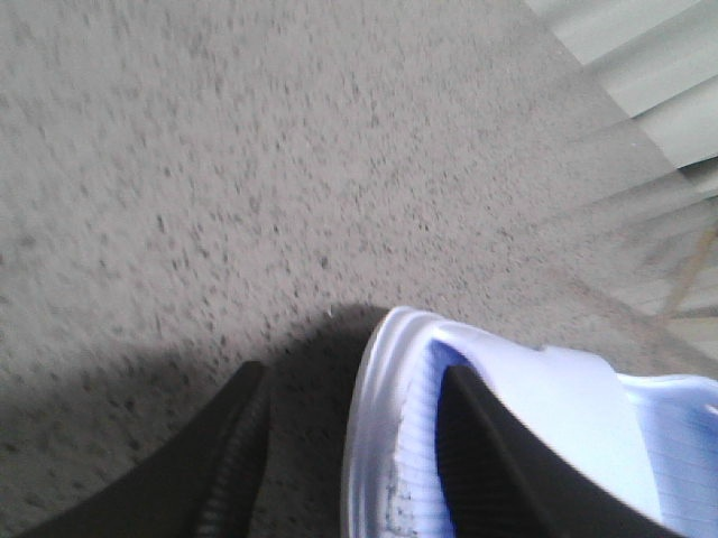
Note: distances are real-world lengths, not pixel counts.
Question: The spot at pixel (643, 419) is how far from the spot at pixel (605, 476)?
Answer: 77 millimetres

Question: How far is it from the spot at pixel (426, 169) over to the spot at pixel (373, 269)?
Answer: 76 millimetres

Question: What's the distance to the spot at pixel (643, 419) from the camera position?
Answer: 249 millimetres

